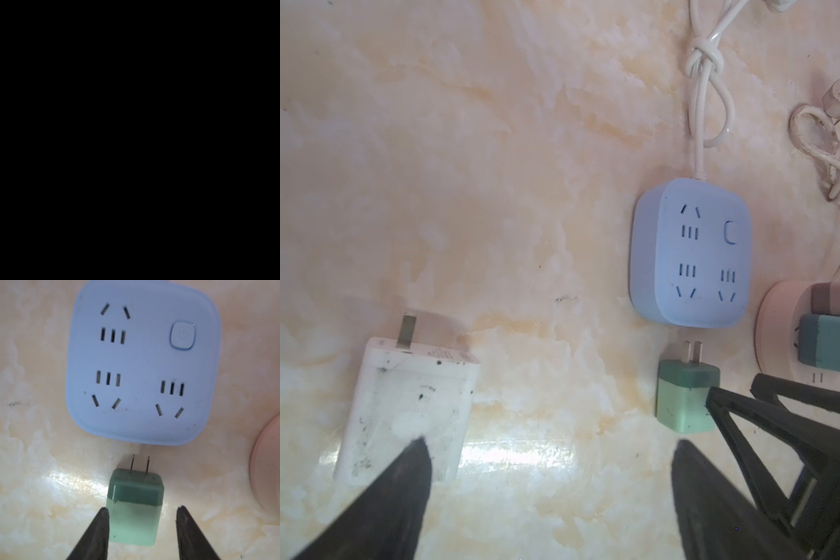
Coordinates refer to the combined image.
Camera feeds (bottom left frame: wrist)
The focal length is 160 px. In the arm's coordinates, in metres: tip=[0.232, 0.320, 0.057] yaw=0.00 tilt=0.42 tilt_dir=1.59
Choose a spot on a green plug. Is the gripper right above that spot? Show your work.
Green plug: pixel (134, 497)
Spot straight below the gripper: (140, 498)
Gap right in the picture: about -0.004 m
Gap up in the picture: about 0.001 m
Picture right, in the arm's axes = (cos(yaw), sin(yaw)) = (cos(0.00), sin(0.00)) = (1.000, 0.000)
Picture up, in the arm's axes = (-sin(yaw), cos(yaw)) = (0.000, 1.000)
Move = gap right * picture right + gap up * picture up = -0.004 * (1.000, 0.000) + 0.001 * (0.000, 1.000) = (-0.004, 0.001) m
Target = tip + move = (0.232, 0.320) + (-0.004, 0.001) = (0.228, 0.321) m
Length of the move = sqrt((-0.004)^2 + 0.001^2) = 0.004 m
Lined up (within 0.02 m)? 0.004 < 0.02, so yes
